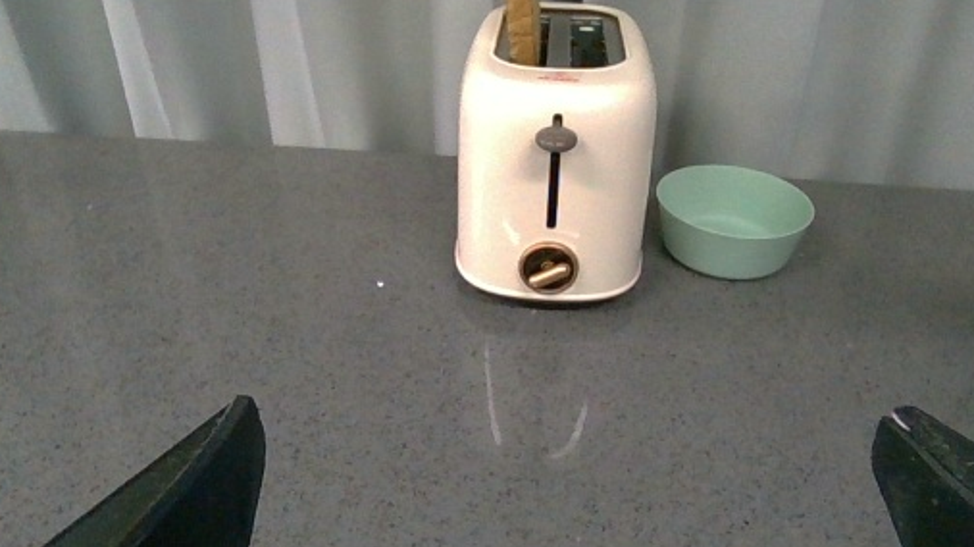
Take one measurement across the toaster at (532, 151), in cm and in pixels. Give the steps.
True size ≈ 12.4 cm
Edge pixels: (458, 150), (652, 155)
Apparent size = √((652 − 458)² + (155 − 150)²) = 194 px
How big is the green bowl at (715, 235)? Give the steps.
True size ≈ 11.3 cm
Edge pixels: (663, 222), (811, 222)
Apparent size = 811 − 663 = 148 px
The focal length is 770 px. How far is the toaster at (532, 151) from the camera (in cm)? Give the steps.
Distance from the camera = focal length × true size ÷ apparent size = 770 × 12.4 ÷ 194 = 49.2 cm
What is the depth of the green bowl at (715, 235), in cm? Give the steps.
Distance from the camera = focal length × true size ÷ apparent size = 770 × 11.3 ÷ 148 = 58.8 cm
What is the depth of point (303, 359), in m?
0.50
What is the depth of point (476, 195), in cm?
50.3
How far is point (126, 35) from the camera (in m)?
0.72
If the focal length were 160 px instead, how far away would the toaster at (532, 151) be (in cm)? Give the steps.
Distance from the camera = focal length × true size ÷ apparent size = 160 × 12.4 ÷ 194 = 10.2 cm
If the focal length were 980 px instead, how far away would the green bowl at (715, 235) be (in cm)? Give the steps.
Distance from the camera = focal length × true size ÷ apparent size = 980 × 11.3 ÷ 148 = 74.8 cm
